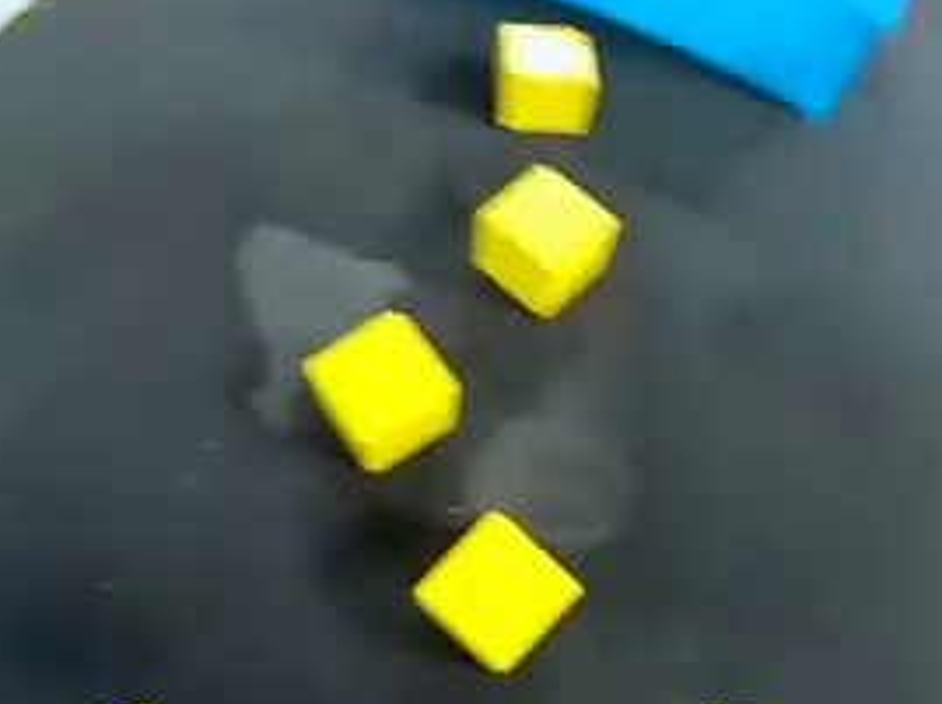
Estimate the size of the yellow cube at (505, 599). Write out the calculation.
Physical size ≈ 3.3 cm
Opposite edges: (452, 551), (545, 636)
Size in pixels = √((545 - 452)² + (636 - 551)²) = 126 px
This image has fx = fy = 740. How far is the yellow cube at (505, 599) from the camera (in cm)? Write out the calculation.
Depth = focal length × physical size / size in pixels = 740 × 3.3 / 126 = 19.4 cm
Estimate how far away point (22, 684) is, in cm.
20.6
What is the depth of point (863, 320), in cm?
24.1
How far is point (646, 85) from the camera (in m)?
0.275
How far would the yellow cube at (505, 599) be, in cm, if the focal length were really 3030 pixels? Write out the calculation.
Depth = focal length × physical size / size in pixels = 3030 × 3.3 / 126 = 79.4 cm
